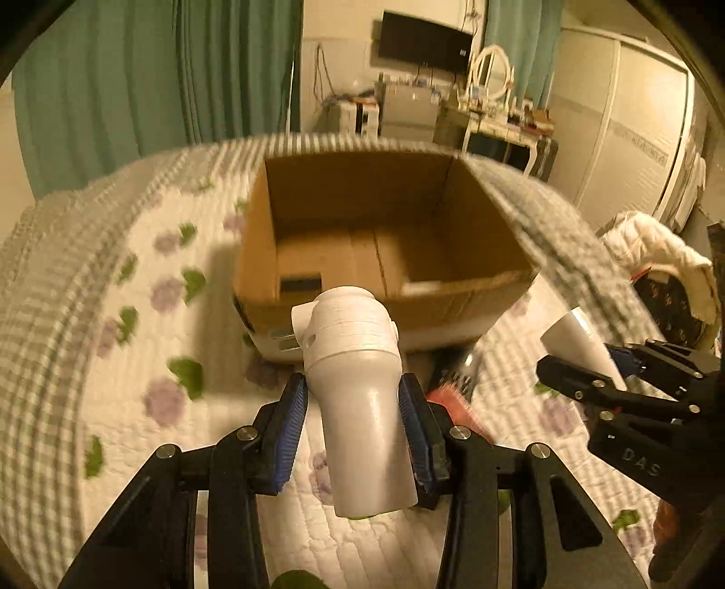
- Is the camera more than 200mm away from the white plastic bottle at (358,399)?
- no
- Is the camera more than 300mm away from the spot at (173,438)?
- no
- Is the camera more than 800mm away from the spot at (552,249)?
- no
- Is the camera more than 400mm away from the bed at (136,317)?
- no
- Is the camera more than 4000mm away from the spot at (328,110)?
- no
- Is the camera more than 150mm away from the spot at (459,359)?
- yes
